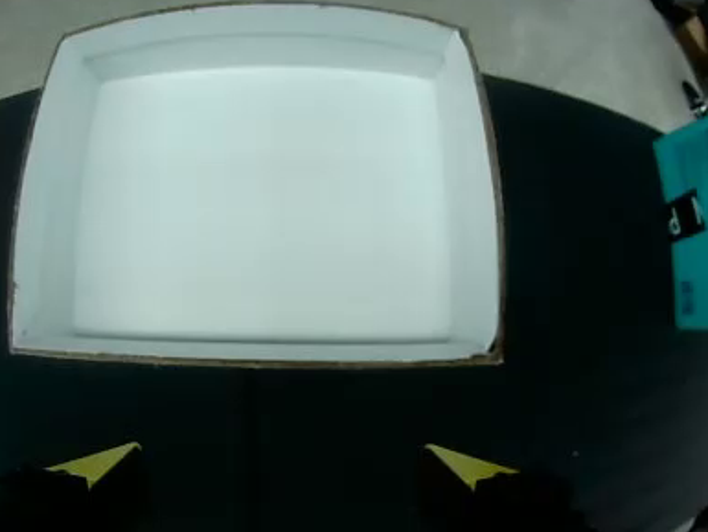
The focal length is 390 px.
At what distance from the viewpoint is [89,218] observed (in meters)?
0.317

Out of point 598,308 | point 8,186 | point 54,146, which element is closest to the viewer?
point 54,146

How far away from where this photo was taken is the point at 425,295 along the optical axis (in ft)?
1.198

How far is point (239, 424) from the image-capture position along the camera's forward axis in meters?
0.325

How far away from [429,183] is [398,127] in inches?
2.55

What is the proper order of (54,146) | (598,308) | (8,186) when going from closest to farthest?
(54,146) → (8,186) → (598,308)

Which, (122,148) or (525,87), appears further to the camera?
(525,87)

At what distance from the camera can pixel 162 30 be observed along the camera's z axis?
278 millimetres

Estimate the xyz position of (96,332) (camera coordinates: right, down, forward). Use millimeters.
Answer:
(-243, 59, 306)

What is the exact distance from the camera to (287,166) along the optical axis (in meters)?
0.357

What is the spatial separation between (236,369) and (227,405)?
0.036m

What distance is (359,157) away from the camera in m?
0.370

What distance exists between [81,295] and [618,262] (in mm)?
617

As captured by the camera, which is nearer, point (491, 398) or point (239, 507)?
point (239, 507)

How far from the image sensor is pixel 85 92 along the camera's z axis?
30.5 cm

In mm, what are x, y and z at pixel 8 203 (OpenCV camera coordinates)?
(-381, -85, 305)

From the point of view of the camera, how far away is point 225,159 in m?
0.347

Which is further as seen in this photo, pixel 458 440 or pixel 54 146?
pixel 458 440

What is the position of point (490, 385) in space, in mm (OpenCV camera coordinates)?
(143, 117, 369)

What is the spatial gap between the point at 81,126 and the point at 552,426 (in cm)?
60.6

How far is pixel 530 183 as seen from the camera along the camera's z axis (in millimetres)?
403

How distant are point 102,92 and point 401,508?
1.809 ft

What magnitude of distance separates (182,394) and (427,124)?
0.363m
